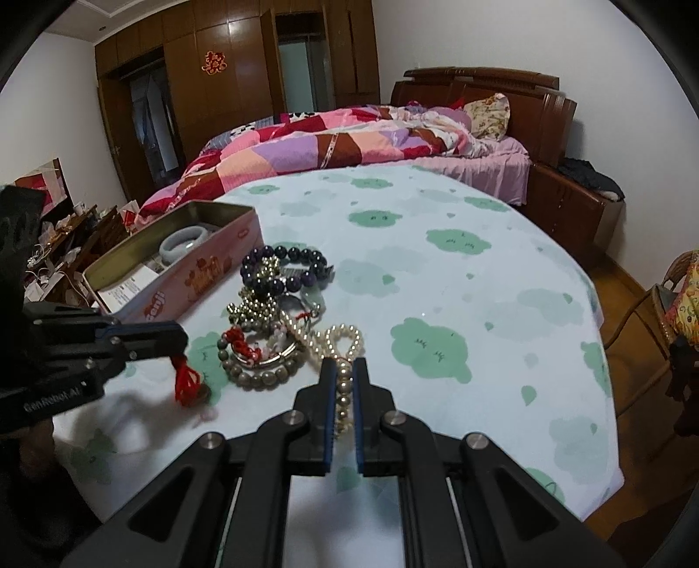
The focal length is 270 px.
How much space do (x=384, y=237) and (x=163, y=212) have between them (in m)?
0.933

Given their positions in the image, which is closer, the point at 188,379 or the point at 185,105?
the point at 188,379

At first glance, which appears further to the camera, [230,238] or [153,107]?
[153,107]

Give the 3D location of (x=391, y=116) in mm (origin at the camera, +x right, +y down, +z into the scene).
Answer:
(310, -1110, 1347)

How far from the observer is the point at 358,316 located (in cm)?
20.4

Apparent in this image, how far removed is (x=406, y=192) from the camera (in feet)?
1.201

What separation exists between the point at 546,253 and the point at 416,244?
0.503 feet

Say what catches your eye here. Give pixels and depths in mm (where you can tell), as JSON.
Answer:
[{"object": "gold bead chain", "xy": [256, 302]}, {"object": "dark bead bracelet", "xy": [284, 264]}, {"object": "grey bead bracelet", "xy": [258, 376]}, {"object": "pearl necklace", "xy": [337, 345]}, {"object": "small coin-like pendant", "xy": [203, 392], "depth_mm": 161}, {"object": "cloud-print tablecloth", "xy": [437, 271], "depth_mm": 232}]

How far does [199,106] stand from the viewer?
2212 mm

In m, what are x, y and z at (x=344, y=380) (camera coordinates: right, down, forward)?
(0.002, 0.039, 0.125)

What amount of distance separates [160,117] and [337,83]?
3121mm

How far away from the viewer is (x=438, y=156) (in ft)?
3.524

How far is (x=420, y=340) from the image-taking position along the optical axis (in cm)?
17.8

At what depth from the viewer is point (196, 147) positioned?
2.530 meters

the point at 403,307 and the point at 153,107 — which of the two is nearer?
the point at 403,307

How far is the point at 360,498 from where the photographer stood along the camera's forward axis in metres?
0.101

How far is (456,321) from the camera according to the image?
0.185 meters

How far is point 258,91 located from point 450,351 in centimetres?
351.4
